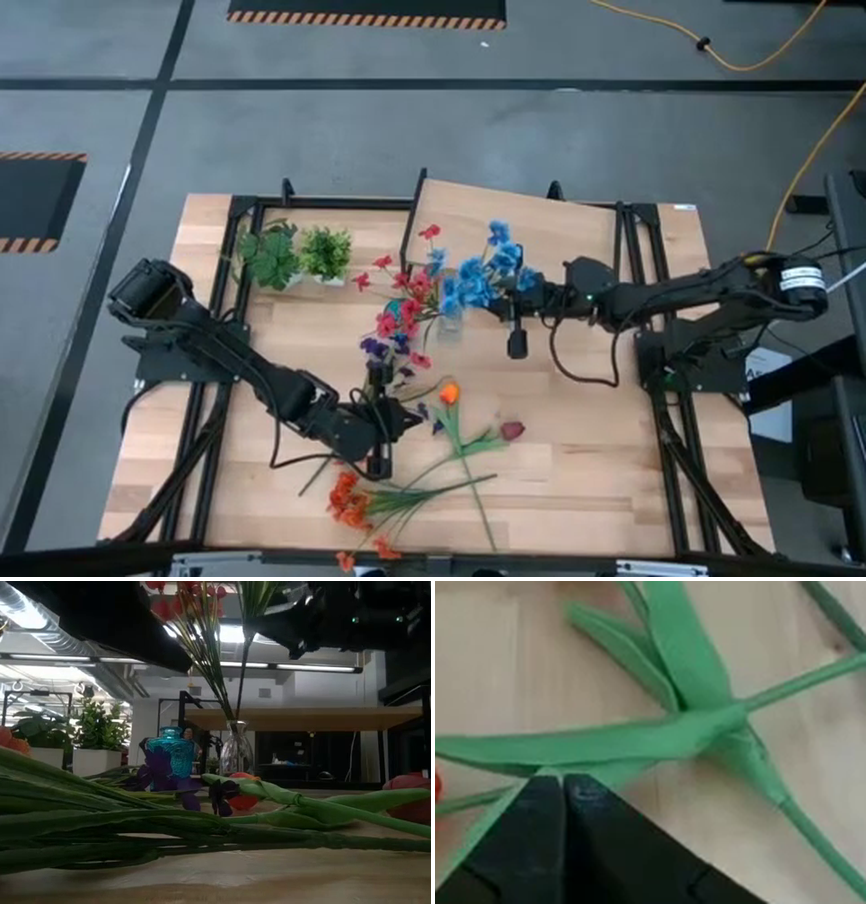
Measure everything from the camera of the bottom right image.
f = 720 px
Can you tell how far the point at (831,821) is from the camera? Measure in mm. I'd say 235 millimeters.
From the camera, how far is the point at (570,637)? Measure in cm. Roughly 27.1 centimeters.
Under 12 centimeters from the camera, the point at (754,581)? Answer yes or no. No.
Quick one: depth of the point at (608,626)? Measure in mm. About 265 millimeters.
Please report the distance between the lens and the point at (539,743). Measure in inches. Looks like 8.5 inches.
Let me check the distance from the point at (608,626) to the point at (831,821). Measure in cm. It comes to 9.9 centimeters.
